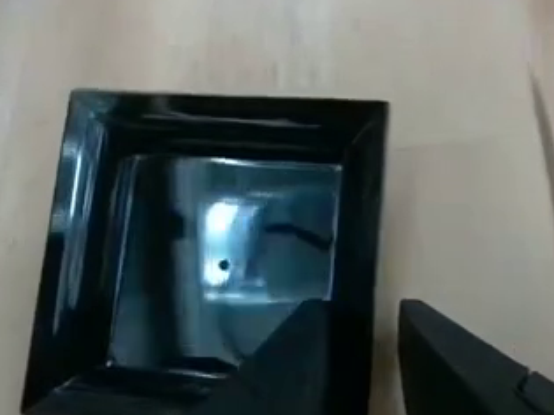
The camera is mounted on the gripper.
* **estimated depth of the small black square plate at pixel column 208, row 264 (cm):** 12
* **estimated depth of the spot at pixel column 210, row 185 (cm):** 12
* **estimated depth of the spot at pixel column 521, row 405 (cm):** 6
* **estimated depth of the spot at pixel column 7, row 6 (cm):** 18
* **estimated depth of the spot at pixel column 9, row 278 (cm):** 14
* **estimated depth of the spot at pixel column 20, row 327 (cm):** 13
